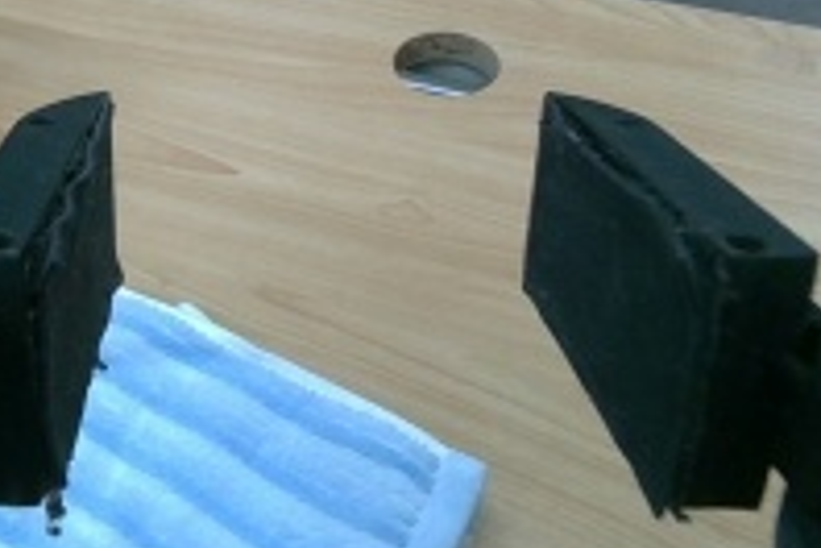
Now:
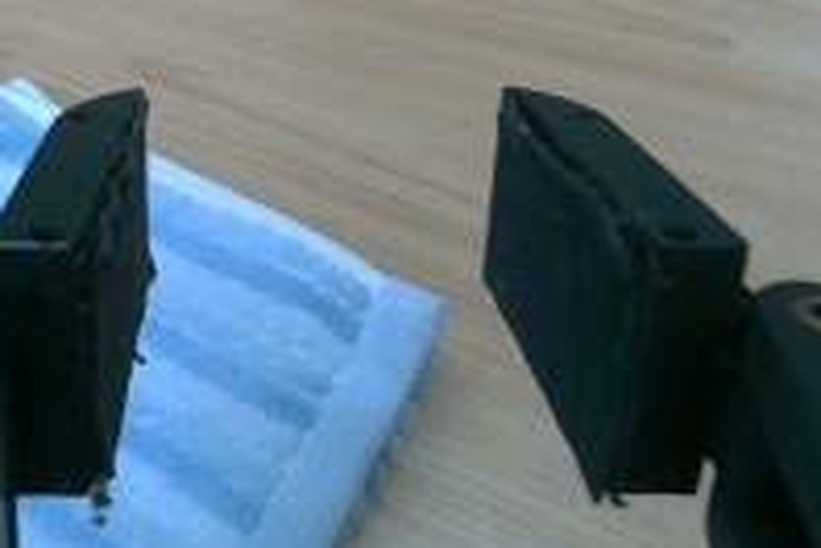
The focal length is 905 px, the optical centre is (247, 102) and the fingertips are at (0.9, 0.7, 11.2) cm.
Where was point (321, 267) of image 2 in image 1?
[406, 442]
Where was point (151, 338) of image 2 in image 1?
[294, 488]
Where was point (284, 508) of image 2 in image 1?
out of view
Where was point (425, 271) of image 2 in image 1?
[473, 446]
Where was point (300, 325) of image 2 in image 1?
[395, 480]
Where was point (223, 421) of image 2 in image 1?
[347, 543]
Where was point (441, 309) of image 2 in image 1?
[486, 472]
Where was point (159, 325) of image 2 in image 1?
[299, 480]
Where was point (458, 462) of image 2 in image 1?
out of view
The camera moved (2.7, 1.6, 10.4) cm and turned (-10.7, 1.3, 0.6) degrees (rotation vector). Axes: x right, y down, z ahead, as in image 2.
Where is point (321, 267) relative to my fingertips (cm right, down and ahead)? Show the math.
Match in image 1: (406, 442)
Lens distortion: too large to triangulate
Depth ≈ 16.7 cm
Right of the camera = (x - centre x) × depth / focal length = (321 - 247) × 16.7 / 905 = 1.4 cm
Down from the camera = (y - centre y) × depth / focal length = (267 - 102) × 16.7 / 905 = 3.0 cm
Offset = (right, down, depth) - fingertips = (1.4, 3.0, 16.7) - (0.9, 0.7, 11.2) = (0.5, 2.3, 5.5) cm
Would the fingertips close on that exact spot? no
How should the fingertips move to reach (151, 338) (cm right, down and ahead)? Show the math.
Match in image 1: (294, 488)
Lens distortion: small
Without the rotation = (294, 488) rotated by (10.7, -1.3, -0.6) degrees = (274, 300)
Parallax in x = 274 - 151 = 123 px
Pixels from centre = 274 - 247 = 27 px
Depth = (focal length × move right - pixels from centre × move ahead) / parallax = (905 × 2.7 - 27 × 10.4) / 123 = (2443.5 - 280.8) / 123 = 2162.7 / 123 = 17.6 cm
Right of the camera = (x - centre x) × depth / focal length = (151 - 247) × 17.6 / 905 = -1.9 cm
Down from the camera = (y - centre y) × depth / focal length = (338 - 102) × 17.6 / 905 = 4.6 cm
Offset = (right, down, depth) - fingertips = (-1.9, 4.6, 17.6) - (0.9, 0.7, 11.2) = (-2.8, 3.9, 6.4) cm
Would the fingertips close on that exact spot? no
